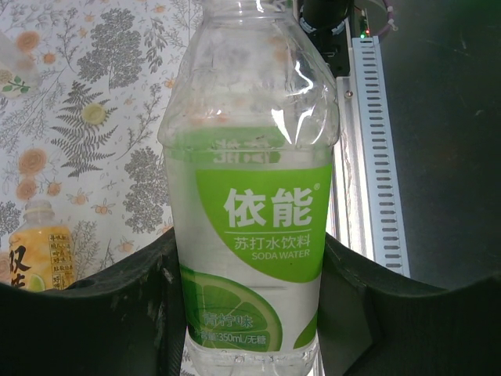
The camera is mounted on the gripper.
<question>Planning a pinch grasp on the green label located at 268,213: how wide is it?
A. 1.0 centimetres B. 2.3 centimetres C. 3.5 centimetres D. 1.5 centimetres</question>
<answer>C.</answer>
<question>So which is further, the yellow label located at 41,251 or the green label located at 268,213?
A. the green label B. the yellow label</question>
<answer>B.</answer>
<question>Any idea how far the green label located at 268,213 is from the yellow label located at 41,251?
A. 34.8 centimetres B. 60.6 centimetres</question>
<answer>A.</answer>
